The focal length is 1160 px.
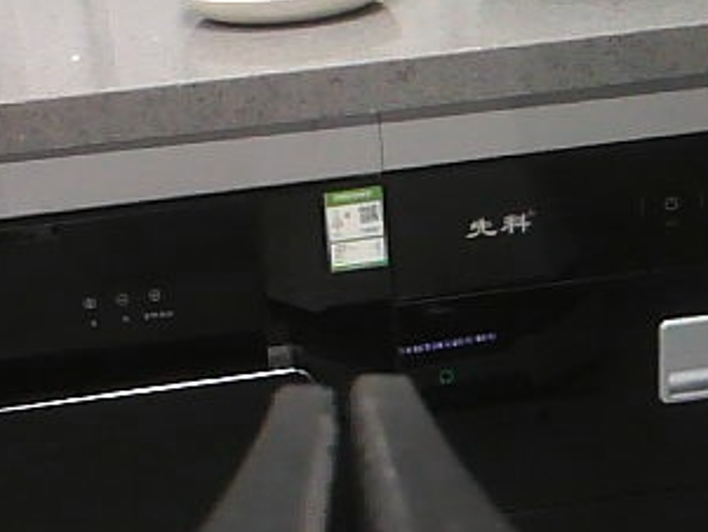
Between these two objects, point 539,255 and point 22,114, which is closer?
point 22,114

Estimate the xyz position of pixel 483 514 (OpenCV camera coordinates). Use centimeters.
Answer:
(1.0, 1.9, 9.3)

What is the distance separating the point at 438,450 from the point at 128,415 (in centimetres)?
83.1

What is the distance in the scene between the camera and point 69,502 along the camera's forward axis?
37.09 inches

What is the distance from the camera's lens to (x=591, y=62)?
32.97 inches

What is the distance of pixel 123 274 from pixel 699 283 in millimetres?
449

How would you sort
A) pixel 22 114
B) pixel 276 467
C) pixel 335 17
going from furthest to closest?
pixel 335 17
pixel 22 114
pixel 276 467

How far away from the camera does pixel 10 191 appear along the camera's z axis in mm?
839

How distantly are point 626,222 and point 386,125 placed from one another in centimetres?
20.6

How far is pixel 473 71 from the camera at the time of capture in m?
0.832

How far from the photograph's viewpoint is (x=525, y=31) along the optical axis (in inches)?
33.85

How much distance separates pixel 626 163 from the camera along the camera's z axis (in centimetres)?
88.7

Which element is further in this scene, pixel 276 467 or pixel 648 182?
pixel 648 182

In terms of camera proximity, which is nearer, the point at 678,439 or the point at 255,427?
the point at 255,427

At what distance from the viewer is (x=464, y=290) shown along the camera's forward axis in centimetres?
91.6

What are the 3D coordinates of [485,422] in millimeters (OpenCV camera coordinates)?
(106, 127, 965)

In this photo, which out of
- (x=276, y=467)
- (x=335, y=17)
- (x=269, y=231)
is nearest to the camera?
(x=276, y=467)

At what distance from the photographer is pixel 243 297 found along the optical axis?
89.7 cm

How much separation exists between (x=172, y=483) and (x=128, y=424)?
0.069 meters

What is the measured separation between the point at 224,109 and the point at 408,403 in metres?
0.732

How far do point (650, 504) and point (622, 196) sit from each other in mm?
284

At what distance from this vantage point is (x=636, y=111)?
86.9cm

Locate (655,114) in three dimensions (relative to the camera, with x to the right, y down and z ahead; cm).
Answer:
(22.5, -11.3, 87.3)
